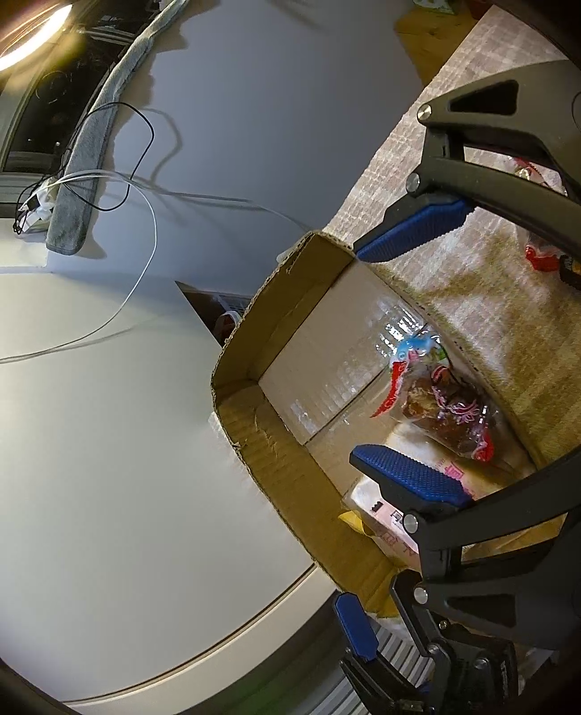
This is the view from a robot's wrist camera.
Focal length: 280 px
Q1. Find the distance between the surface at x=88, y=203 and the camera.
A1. The scene depth at the surface at x=88, y=203 is 340 millimetres.

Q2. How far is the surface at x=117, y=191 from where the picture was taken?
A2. From where the picture was taken, the surface at x=117, y=191 is about 365 millimetres away.

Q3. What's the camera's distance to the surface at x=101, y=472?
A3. Looking through the camera, the surface at x=101, y=472 is about 220 millimetres away.

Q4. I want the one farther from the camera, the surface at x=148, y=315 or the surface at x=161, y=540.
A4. Depth comparison of the surface at x=148, y=315 and the surface at x=161, y=540: the farther is the surface at x=148, y=315.

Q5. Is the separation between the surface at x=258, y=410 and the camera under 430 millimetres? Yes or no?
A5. Yes.

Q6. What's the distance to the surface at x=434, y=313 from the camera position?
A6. The estimated depth of the surface at x=434, y=313 from the camera is 169 millimetres.

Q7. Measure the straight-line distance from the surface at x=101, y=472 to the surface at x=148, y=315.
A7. Measured point to point, the surface at x=101, y=472 and the surface at x=148, y=315 are 312 millimetres apart.

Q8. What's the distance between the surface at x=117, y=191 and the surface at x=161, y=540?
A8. The segment joining the surface at x=117, y=191 and the surface at x=161, y=540 has a length of 534 millimetres.

